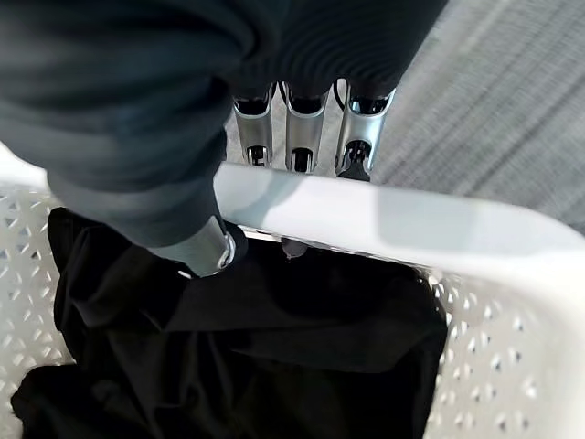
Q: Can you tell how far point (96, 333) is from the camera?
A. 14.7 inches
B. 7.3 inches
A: B
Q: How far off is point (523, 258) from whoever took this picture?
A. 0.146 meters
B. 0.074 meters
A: B
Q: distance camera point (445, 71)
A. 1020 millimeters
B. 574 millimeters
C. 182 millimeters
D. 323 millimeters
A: B
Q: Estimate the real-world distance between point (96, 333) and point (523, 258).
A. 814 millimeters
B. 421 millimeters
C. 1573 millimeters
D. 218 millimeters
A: D
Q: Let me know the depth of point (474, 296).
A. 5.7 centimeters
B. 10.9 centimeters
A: B
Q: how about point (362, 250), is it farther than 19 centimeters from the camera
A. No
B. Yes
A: A
